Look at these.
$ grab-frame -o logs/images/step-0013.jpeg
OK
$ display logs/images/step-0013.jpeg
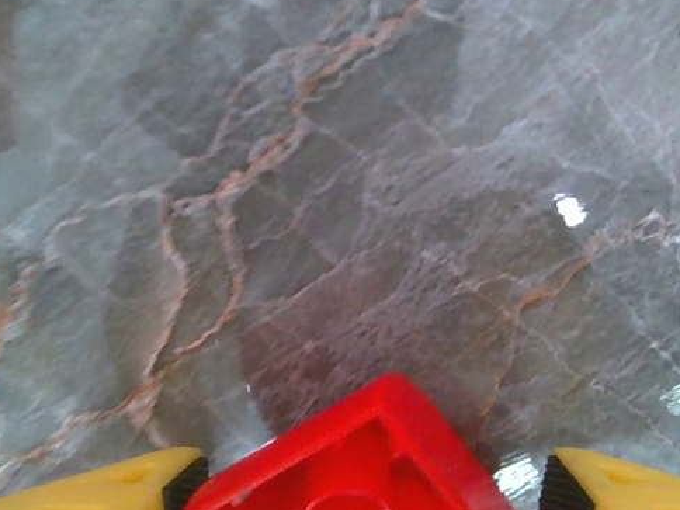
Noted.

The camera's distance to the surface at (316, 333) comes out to 0.088 meters.
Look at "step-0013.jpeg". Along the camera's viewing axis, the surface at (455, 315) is 0.086 meters out.
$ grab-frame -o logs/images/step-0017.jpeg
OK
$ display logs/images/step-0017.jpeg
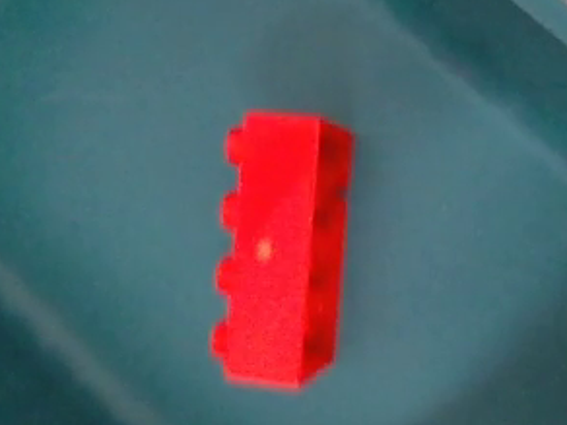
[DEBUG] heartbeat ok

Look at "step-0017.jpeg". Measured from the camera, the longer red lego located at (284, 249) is 0.179 meters away.
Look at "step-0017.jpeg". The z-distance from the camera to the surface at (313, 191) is 0.177 meters.
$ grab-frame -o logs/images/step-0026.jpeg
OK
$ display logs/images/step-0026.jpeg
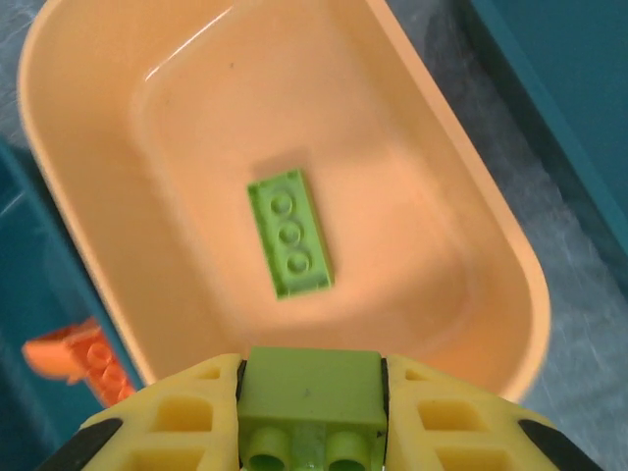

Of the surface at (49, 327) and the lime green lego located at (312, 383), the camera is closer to the lime green lego located at (312, 383).
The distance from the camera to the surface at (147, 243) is 0.204 meters.
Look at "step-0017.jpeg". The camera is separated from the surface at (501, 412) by 0.190 meters.
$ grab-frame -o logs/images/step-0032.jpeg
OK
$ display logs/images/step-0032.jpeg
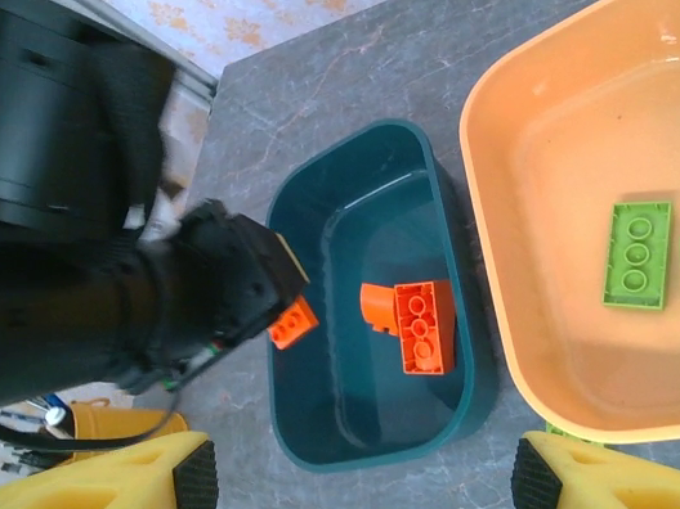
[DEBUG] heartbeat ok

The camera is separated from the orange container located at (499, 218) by 0.320 meters.
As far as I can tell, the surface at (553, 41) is 0.315 meters from the camera.
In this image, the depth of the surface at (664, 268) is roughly 0.273 meters.
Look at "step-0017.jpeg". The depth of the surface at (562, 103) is 0.160 meters.
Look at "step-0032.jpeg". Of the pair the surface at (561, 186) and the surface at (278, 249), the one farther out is the surface at (561, 186).
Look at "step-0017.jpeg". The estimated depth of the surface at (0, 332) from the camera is 0.230 meters.
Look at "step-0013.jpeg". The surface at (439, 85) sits 0.074 meters from the camera.
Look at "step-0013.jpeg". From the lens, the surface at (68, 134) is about 0.077 meters away.
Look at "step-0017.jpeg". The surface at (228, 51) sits 0.217 meters from the camera.
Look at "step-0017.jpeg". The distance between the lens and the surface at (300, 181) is 0.177 meters.
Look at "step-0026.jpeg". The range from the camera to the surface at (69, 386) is 0.260 meters.
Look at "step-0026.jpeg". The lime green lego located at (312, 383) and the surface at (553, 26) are 0.195 meters apart.
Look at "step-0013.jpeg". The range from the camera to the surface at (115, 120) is 0.076 meters.
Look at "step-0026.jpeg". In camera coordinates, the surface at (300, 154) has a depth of 0.211 meters.
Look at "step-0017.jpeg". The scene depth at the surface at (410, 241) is 0.199 meters.
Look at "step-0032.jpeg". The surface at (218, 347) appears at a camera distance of 0.242 meters.
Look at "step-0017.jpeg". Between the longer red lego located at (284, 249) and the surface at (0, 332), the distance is 0.099 meters.
